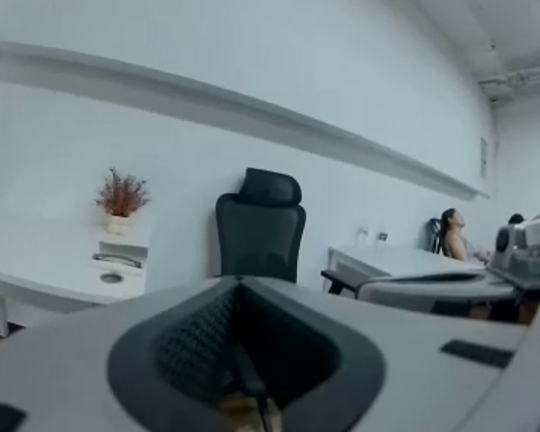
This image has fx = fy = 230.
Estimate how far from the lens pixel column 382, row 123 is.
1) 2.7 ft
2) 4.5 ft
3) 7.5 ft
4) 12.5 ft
2)
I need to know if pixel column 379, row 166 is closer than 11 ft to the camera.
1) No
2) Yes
2)
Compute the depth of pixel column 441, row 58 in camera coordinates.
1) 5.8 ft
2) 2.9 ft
1)
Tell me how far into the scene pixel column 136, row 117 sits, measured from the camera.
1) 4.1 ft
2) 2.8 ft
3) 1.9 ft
2)
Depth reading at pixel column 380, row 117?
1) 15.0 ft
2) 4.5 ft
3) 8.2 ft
2)
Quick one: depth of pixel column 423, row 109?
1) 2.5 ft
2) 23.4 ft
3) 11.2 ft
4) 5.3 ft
4)
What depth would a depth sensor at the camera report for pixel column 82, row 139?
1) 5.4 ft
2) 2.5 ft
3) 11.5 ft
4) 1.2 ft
2)
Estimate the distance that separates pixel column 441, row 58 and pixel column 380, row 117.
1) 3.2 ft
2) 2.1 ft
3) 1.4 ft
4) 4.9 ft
4)
